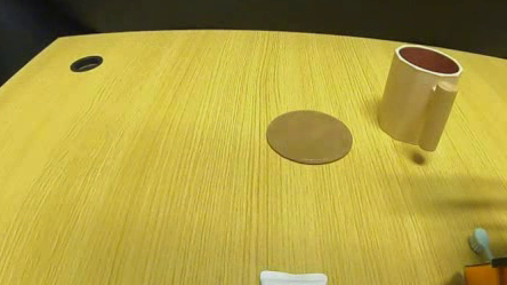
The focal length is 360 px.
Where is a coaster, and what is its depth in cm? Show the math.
Position in the image: (308, 136)
Edge pixels: (266, 136), (351, 136)
Size in pixels = 351 − 266 = 85 px
Physical size ≈ 8.3 cm
Distance from the camera = focal length × physical size ÷ size in pixels = 360 × 8.3 ÷ 85 = 35.2 cm
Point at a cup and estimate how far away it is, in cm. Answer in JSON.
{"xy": [420, 90], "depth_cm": 31.9}
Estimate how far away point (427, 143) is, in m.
0.330
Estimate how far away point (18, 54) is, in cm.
49.7
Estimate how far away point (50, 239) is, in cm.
23.0
